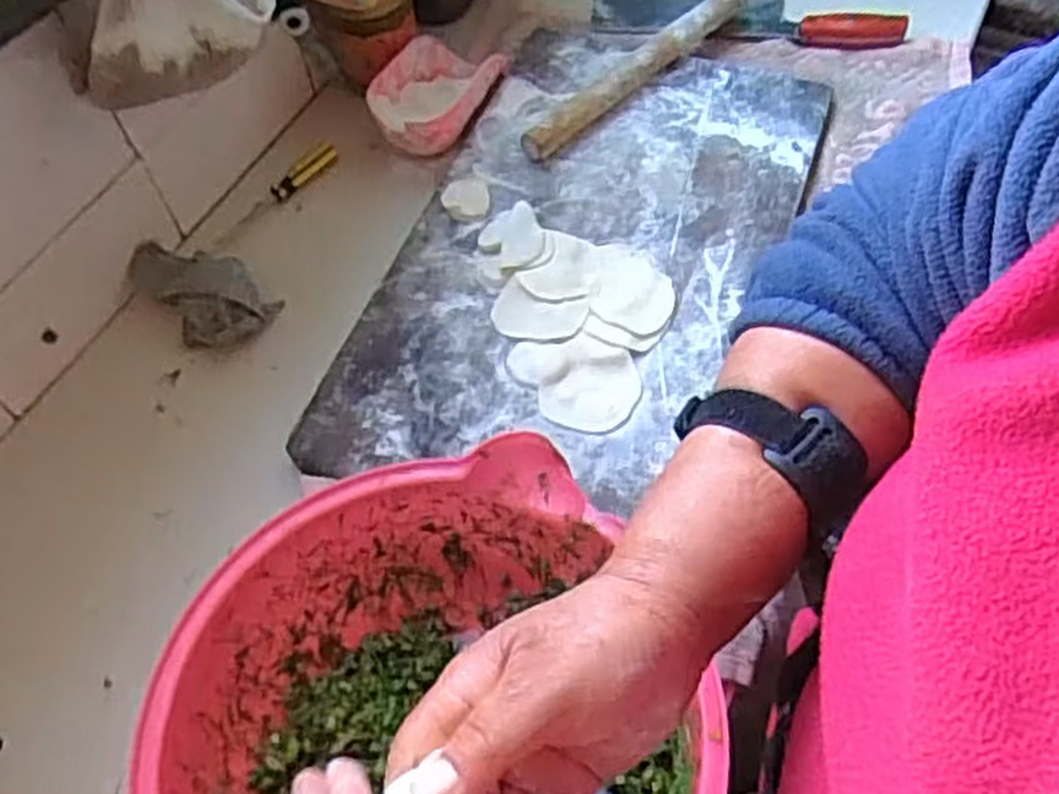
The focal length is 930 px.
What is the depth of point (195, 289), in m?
0.719
